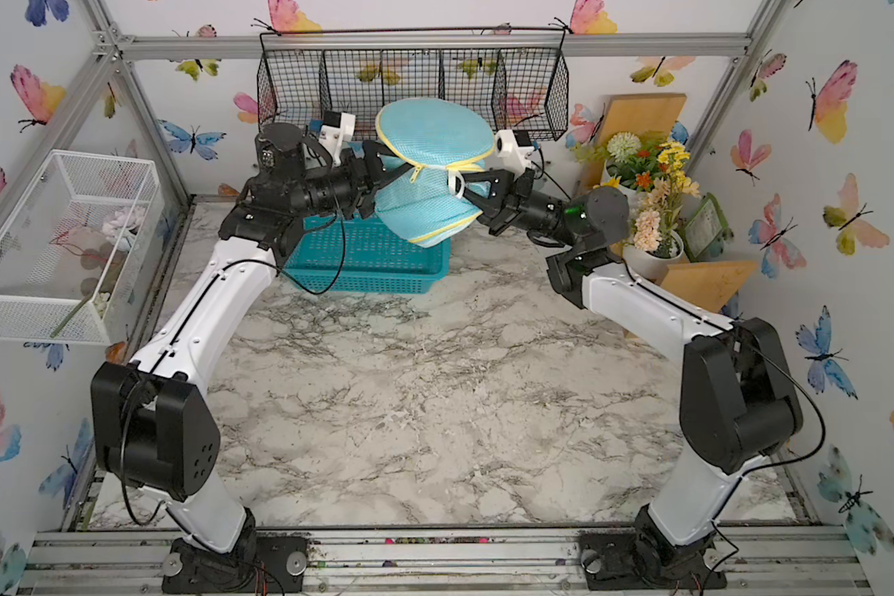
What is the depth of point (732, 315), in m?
1.052
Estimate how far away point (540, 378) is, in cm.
94.4
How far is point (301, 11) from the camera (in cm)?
93.2
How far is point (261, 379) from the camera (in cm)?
94.3
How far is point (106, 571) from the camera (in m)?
0.755
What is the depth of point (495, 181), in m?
0.687
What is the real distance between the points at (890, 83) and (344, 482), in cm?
97.4
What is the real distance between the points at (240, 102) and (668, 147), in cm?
82.6
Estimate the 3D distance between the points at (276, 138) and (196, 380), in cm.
28.5
